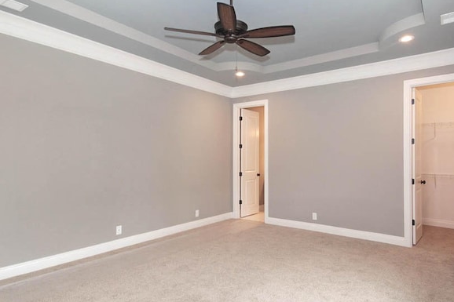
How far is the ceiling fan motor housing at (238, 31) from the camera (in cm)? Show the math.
Opposite edges: (214, 28), (247, 26)
Real size ≈ 31.9 cm
Size in pixels = √((247 − 214)² + (28 − 26)²) = 33 px
Focal length ≈ 280 px
Depth = focal length × real size ÷ size in pixels = 280 × 31.9 ÷ 33 = 270.7 cm
